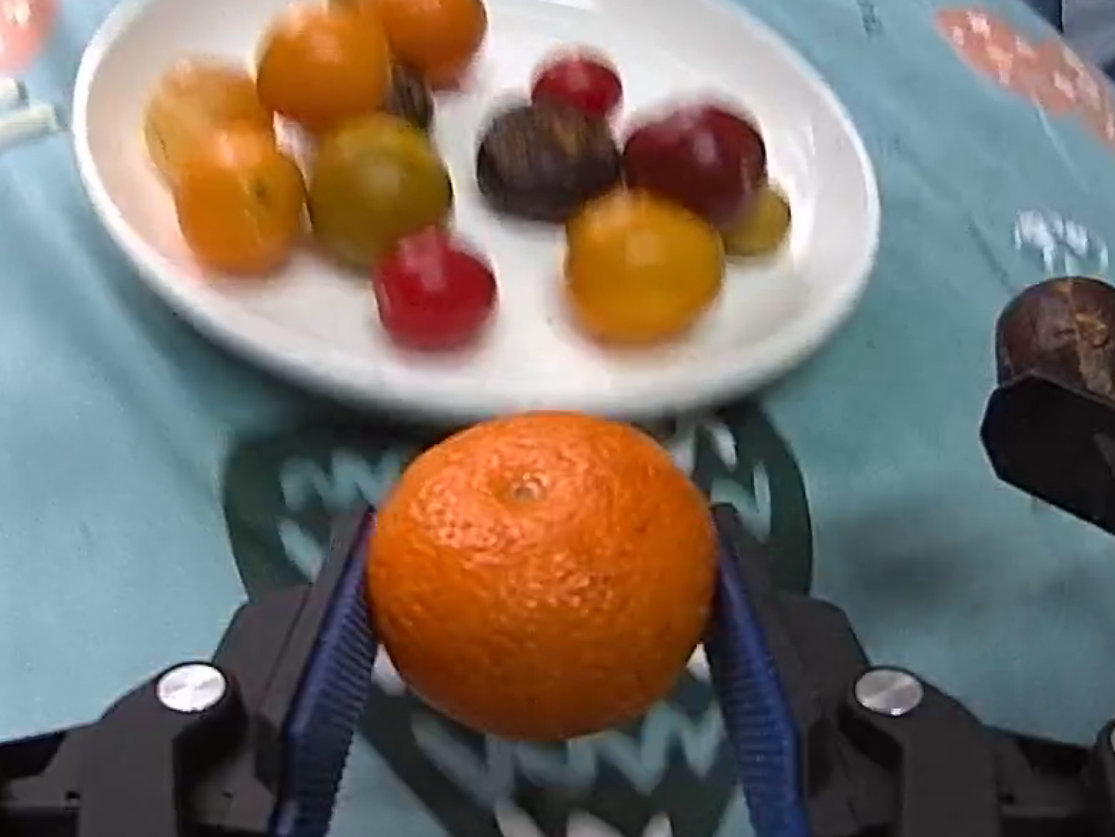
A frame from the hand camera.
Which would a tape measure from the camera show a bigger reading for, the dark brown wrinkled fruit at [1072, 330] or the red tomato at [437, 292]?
the red tomato
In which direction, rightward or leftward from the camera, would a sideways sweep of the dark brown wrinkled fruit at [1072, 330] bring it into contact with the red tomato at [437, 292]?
leftward
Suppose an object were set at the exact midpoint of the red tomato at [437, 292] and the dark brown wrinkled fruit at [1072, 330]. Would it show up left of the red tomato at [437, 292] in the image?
no
